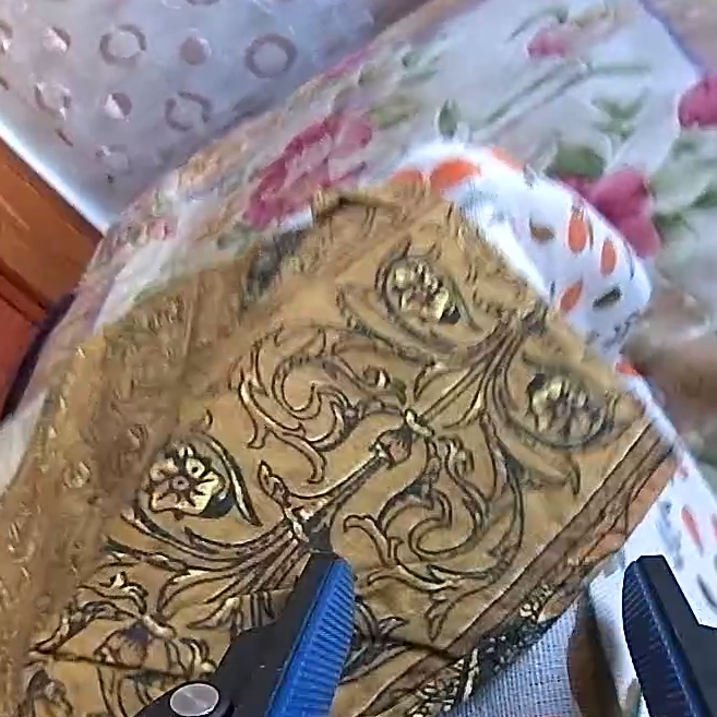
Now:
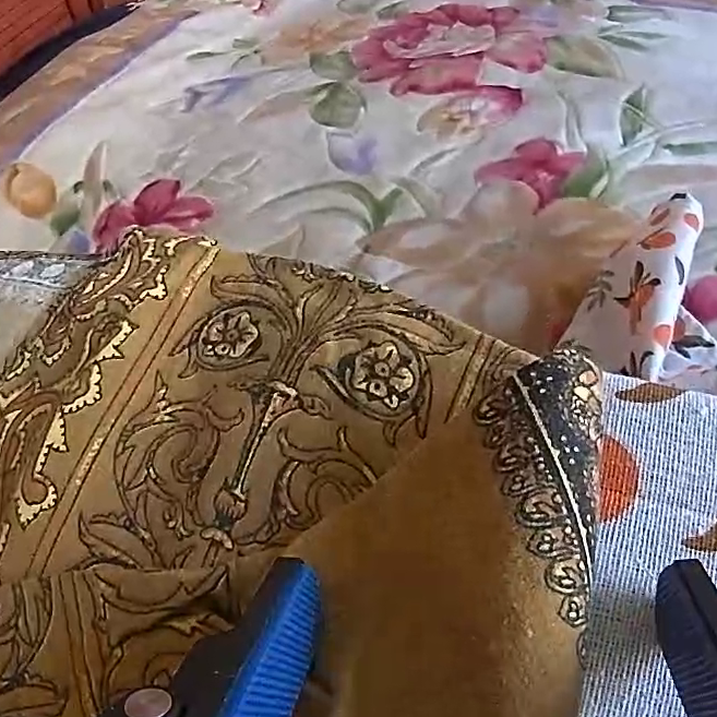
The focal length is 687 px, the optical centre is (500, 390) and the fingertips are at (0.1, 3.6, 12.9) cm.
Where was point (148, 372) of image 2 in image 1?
[92, 402]
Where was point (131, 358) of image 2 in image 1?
[76, 401]
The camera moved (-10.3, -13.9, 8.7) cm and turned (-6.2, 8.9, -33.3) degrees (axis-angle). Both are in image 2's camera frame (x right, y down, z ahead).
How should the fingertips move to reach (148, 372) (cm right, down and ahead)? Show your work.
Same point in image 1: (92, 402)
Lens distortion: too large to triangulate
Depth by eye ~ 13.8 cm
Right of the camera ~ -7.8 cm
Down from the camera ~ -0.4 cm
Offset = (right, down, depth) - fingertips = (-7.8, -0.4, 13.8) - (0.1, 3.6, 12.9) = (-7.9, -4.0, 0.9) cm
Between the fingers? no
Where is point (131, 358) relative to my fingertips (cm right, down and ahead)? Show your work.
Same point in image 1: (76, 401)
Lens distortion: too large to triangulate
Depth by eye ~ 14.0 cm
Right of the camera ~ -8.4 cm
Down from the camera ~ -0.7 cm
Offset = (right, down, depth) - fingertips = (-8.4, -0.7, 14.0) - (0.1, 3.6, 12.9) = (-8.5, -4.3, 1.1) cm
Between the fingers? no
